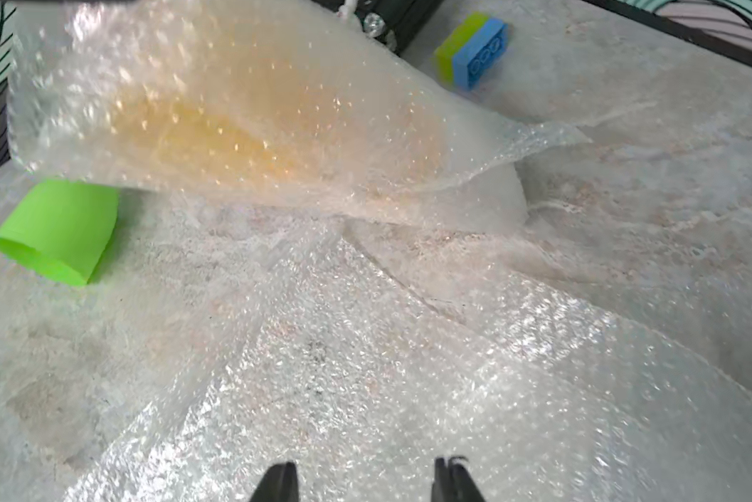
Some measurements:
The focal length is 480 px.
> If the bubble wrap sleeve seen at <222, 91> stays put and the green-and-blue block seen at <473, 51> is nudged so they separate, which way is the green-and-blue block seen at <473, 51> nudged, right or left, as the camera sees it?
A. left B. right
B
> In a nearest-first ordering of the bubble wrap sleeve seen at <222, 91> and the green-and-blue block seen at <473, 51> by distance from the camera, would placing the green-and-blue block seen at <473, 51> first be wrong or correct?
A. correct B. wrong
B
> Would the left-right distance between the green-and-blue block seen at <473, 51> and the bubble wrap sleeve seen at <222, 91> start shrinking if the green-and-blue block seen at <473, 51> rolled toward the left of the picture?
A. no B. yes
B
